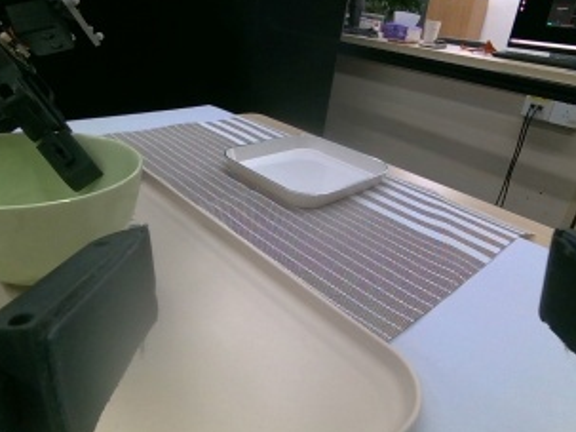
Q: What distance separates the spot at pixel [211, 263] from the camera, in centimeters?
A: 30.3 centimeters from the camera.
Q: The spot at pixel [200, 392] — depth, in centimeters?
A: That's 20.7 centimeters.
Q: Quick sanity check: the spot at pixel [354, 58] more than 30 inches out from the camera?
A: Yes
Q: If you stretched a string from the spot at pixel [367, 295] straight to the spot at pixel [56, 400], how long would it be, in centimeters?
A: Straight line: 24.7 centimeters.
